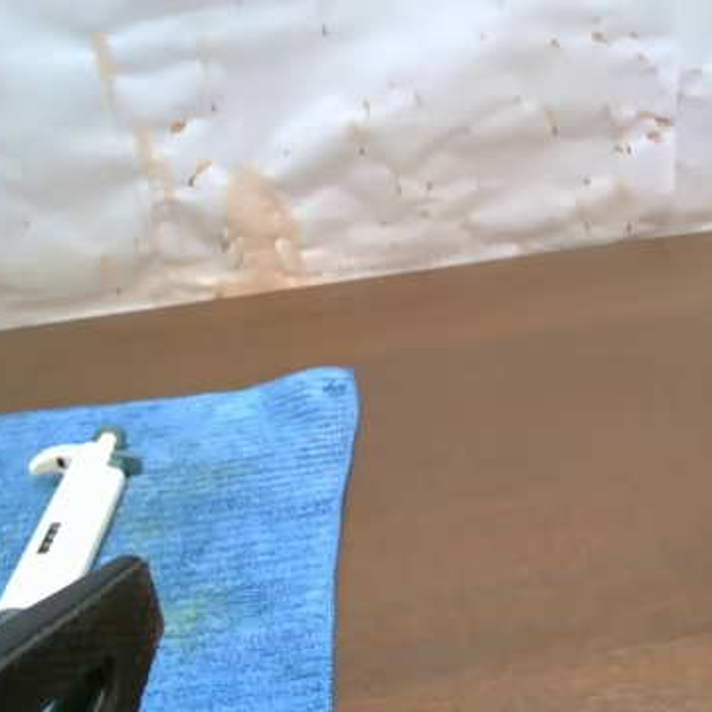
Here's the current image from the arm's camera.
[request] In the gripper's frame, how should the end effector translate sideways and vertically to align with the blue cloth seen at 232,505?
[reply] Left 13.0 centimeters / down 16.1 centimeters
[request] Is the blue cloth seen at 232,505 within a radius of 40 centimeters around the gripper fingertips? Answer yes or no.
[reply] Yes
